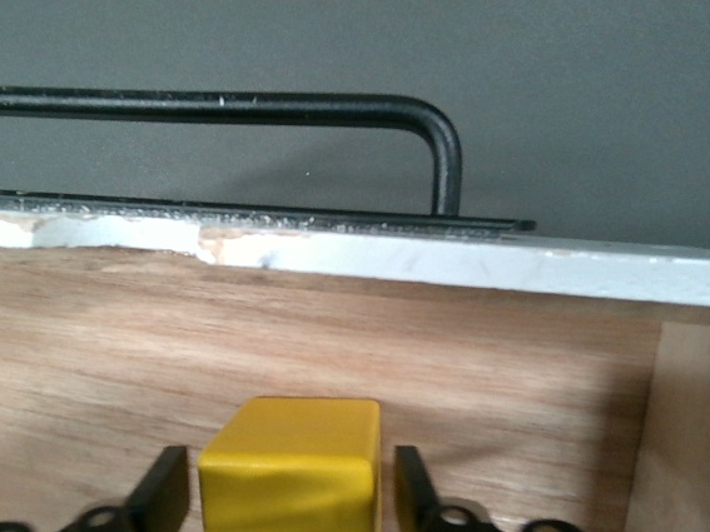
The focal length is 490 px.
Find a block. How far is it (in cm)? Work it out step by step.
Location: (291, 501)
Edges: (200, 498), (380, 498)
Apparent size = 380 - 200 = 180 px
Physical size ≈ 4.9 cm
Distance from the camera = focal length · physical size / apparent size = 490 · 4.9 / 180 = 13.3 cm
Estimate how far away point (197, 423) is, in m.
0.187
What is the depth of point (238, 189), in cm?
28.2
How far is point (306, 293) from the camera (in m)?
0.170
